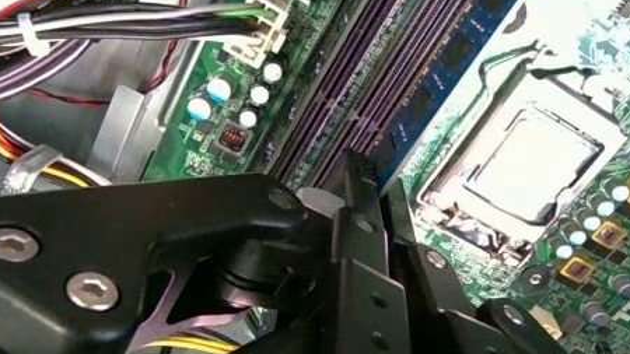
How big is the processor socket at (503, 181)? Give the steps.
True size ≈ 6.5 cm
Edges: (457, 234), (580, 95)
Apparent size = √((580 - 457)² + (234 - 95)²) = 186 px
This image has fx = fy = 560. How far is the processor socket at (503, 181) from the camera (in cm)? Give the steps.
Distance = focal length · true size / apparent size = 560 · 6.5 / 186 = 19.6 cm
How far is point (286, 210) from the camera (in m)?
0.12
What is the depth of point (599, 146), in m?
0.19
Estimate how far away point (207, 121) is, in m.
0.19
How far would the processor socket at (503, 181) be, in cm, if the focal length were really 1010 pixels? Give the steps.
Distance = focal length · true size / apparent size = 1010 · 6.5 / 186 = 35.3 cm
